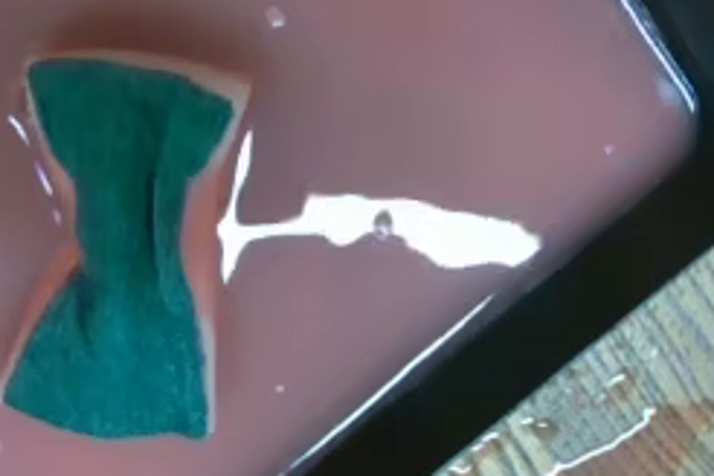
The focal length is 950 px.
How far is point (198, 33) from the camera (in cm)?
23.5
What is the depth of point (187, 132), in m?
0.214
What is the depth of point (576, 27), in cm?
25.6
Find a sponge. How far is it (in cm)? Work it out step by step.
Pixel: (134, 114)
Edge pixels: (111, 437), (137, 55)
Size in pixels = √((137 − 111)² + (437 − 55)²) = 383 px
True size ≈ 9.1 cm
Distance = focal length × true size ÷ size in pixels = 950 × 9.1 ÷ 383 = 22.6 cm
